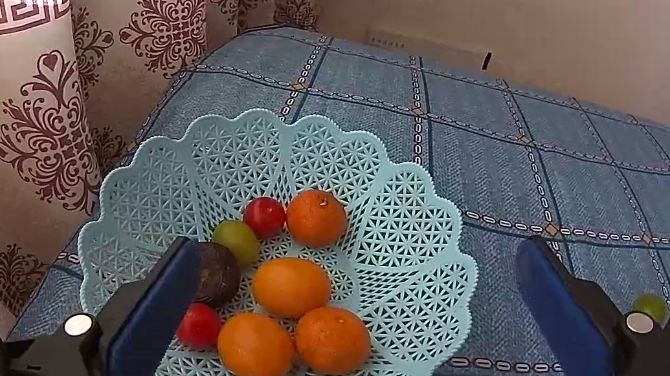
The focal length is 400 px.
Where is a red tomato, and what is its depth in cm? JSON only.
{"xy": [264, 213], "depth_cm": 24.9}
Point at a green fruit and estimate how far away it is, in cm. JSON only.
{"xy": [235, 236], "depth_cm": 22.8}
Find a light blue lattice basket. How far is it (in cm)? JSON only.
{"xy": [397, 268], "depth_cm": 24.6}
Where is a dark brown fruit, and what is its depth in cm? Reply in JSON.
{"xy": [221, 277], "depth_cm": 20.3}
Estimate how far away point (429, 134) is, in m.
0.39
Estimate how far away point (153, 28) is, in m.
0.40
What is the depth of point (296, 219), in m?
0.25
